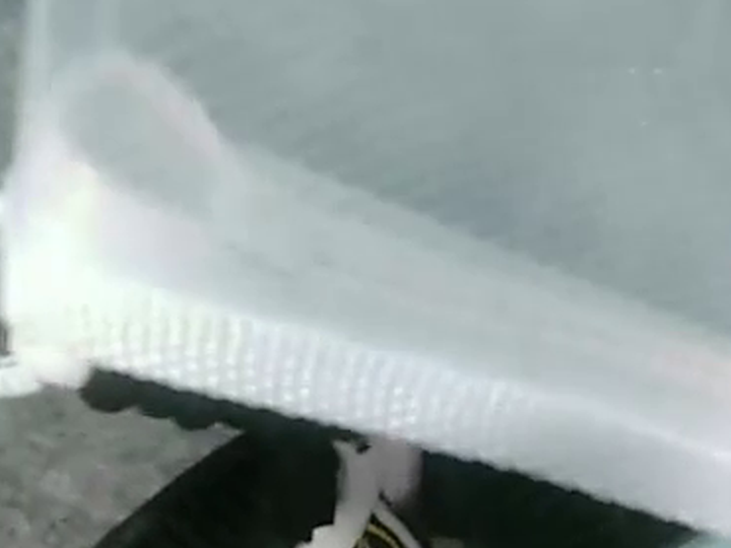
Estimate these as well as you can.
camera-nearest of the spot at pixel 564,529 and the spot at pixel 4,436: the spot at pixel 564,529
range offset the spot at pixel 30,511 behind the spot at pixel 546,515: 4.2 cm
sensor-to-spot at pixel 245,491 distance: 10.9 cm
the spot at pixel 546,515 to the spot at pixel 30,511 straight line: 8.8 cm
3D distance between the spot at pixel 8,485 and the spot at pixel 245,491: 5.6 cm
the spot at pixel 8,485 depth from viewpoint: 14.6 cm
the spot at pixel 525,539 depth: 10.3 cm
